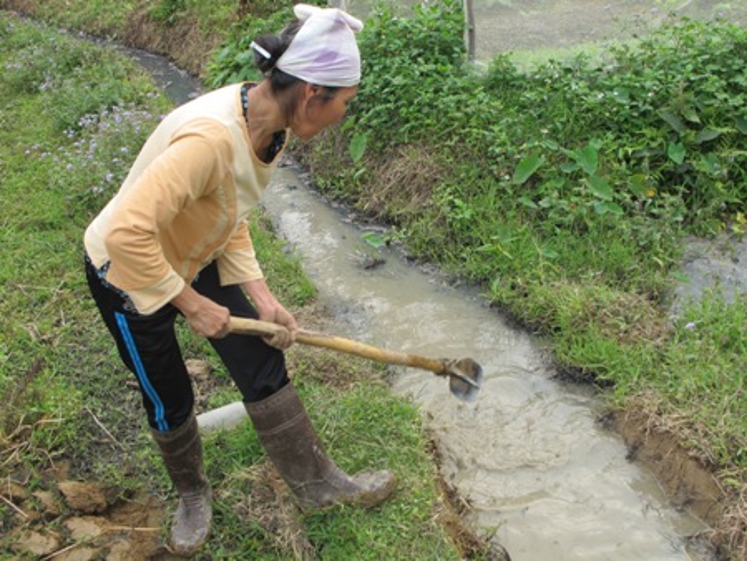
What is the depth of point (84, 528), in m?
2.78
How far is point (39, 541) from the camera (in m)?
2.69
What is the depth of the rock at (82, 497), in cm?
287.9
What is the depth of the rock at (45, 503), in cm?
287.9
